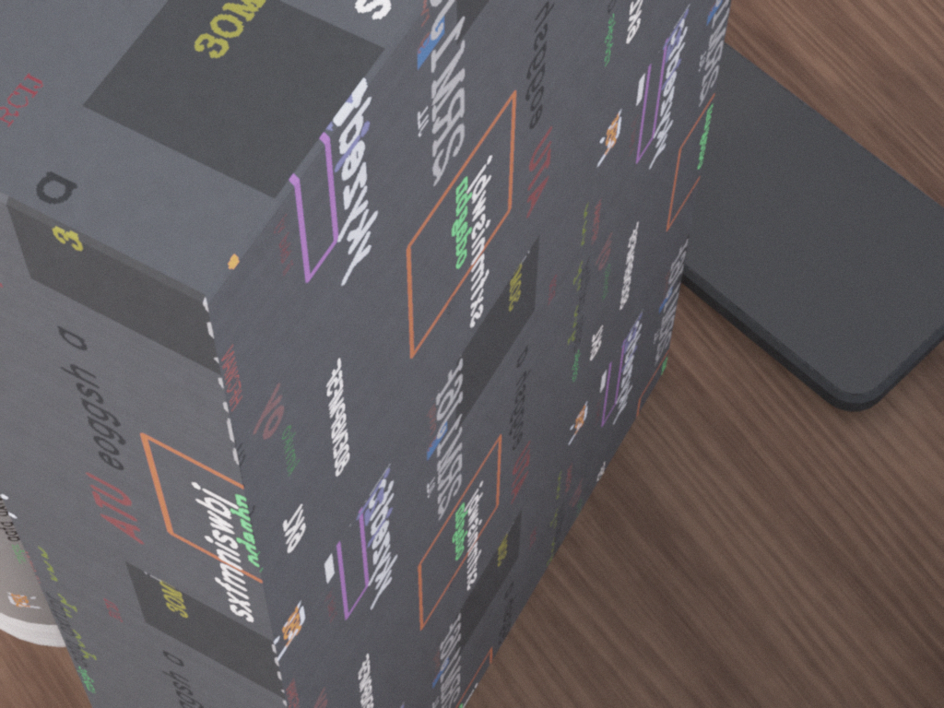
Which of these is closer to the viewer: the point at <490, 467> or the point at <919, 87>?

The point at <490, 467>

Find the depth of the point at <662, 554>. Round it.

56 centimeters

Of the point at <586, 241> and the point at <215, 563>, which one is farther from the camera?

The point at <586, 241>

Compute the norm of the vector from the point at <919, 87> to the point at <717, 185>. Round it.

8 centimeters

I want to know how far the point at <168, 340> is from the point at <215, 563>. Round it.

7 centimeters

